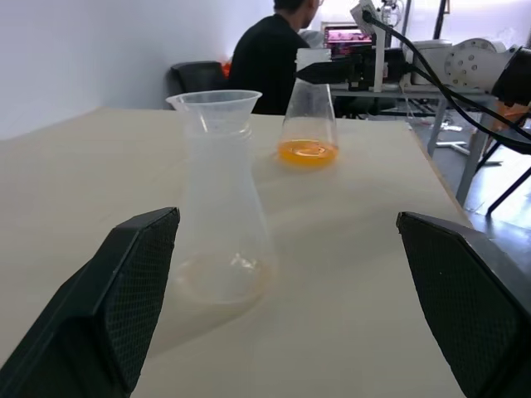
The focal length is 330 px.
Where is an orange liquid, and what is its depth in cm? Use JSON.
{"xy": [299, 152], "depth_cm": 46.7}
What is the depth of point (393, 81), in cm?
39.2
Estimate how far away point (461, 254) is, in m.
0.070
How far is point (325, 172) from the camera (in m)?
0.477
